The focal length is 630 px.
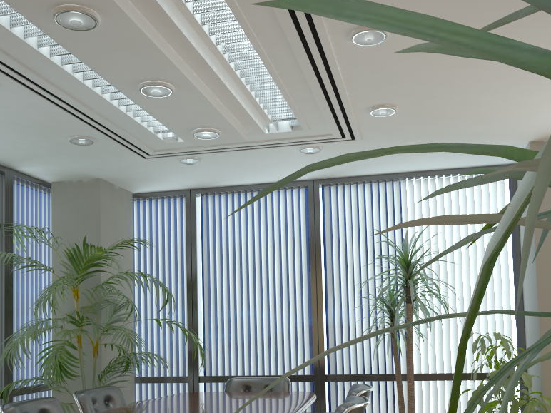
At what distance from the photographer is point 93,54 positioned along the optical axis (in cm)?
363

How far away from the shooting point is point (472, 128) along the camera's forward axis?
18.7ft

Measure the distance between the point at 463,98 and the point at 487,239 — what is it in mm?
2494

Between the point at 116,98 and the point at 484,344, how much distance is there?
381cm

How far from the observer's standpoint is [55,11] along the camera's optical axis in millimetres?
3121

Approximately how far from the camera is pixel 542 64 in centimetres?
33

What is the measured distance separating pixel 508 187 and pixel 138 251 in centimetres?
447

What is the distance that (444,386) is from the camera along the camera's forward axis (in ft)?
22.1

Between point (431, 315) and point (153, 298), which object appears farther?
point (153, 298)

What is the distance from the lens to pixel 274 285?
7449 mm

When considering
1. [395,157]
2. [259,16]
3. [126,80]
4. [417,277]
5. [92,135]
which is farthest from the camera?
[417,277]

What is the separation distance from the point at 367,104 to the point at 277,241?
2823 mm

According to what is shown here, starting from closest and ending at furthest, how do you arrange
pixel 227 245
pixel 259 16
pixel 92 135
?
pixel 259 16 < pixel 92 135 < pixel 227 245

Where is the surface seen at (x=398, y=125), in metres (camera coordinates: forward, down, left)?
(5.54, -0.69, -1.06)

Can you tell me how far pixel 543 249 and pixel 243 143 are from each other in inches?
118

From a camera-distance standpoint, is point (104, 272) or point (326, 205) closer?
point (104, 272)

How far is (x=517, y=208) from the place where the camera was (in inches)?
12.0

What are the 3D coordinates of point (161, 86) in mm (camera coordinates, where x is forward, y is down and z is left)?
(4026, -732, 703)

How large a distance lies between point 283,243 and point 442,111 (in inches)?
112

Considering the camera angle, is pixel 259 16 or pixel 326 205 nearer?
pixel 259 16

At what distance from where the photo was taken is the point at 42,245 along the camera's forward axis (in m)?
7.19

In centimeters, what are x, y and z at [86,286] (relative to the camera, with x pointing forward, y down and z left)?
(690, 88, 208)

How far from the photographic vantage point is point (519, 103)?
16.7ft
